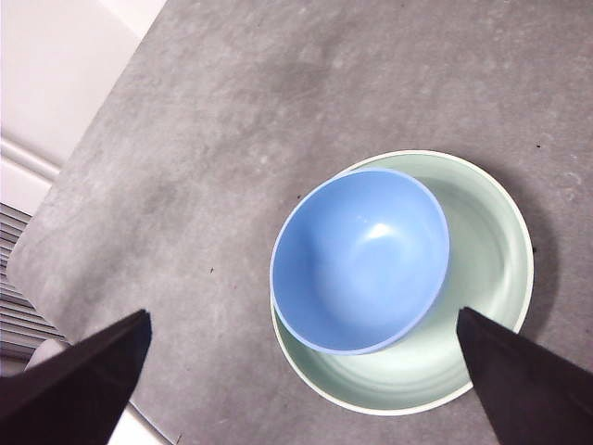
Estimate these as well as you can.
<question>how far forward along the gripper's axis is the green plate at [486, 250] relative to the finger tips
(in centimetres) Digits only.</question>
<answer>16.7</answer>
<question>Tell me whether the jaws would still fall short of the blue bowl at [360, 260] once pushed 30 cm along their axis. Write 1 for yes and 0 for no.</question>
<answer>0</answer>
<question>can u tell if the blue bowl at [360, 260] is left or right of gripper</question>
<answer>right</answer>
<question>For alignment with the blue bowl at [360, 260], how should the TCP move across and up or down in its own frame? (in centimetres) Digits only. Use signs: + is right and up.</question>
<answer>[4.7, -8.3]</answer>
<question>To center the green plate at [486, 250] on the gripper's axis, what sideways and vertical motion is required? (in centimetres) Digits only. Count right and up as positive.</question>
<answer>[13.0, -5.6]</answer>
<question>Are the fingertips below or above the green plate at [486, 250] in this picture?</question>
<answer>below</answer>
